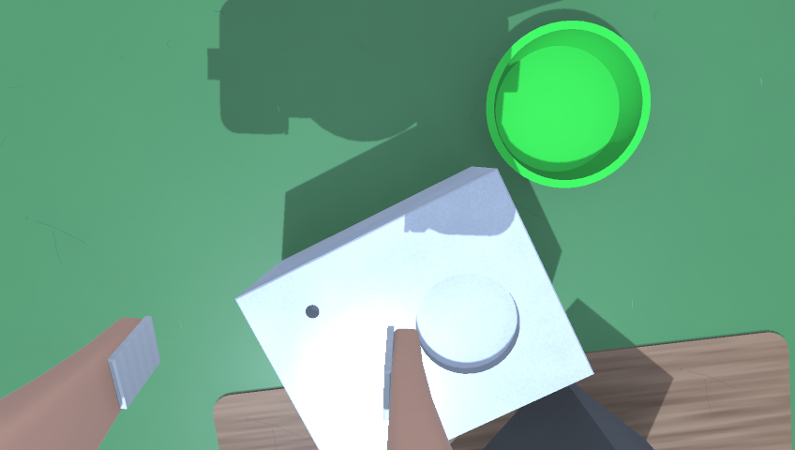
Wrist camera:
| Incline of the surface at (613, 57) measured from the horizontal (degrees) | 77 |
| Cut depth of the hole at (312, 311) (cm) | 0.8 |
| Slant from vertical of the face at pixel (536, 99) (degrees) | 90 |
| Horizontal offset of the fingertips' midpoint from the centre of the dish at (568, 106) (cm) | 11.1 |
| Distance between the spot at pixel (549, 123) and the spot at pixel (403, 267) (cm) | 9.7 |
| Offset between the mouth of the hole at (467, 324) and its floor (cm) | 0.4 |
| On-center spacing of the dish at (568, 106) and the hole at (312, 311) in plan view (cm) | 11.6 |
